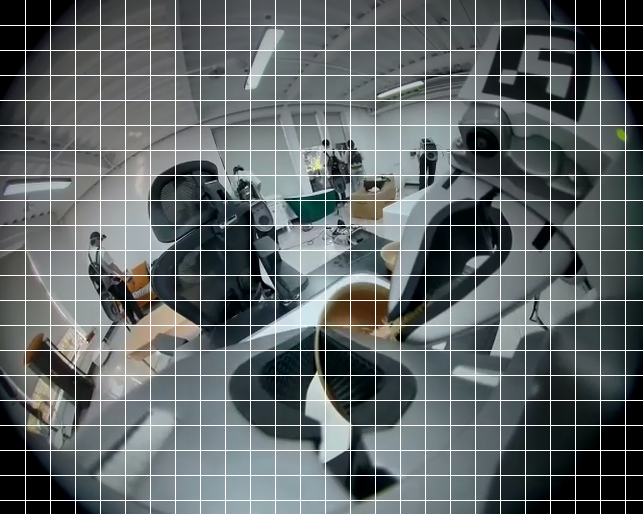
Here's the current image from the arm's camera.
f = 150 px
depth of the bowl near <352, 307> 0.14m.
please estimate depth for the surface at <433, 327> 0.06m.
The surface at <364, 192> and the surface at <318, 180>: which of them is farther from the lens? The surface at <318, 180>.
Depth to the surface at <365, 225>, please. 2.47m.
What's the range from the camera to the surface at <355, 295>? 0.14m.
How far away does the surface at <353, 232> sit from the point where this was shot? 2.05m.
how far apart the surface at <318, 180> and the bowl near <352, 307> 3.94m.
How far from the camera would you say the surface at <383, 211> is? 1.35m.
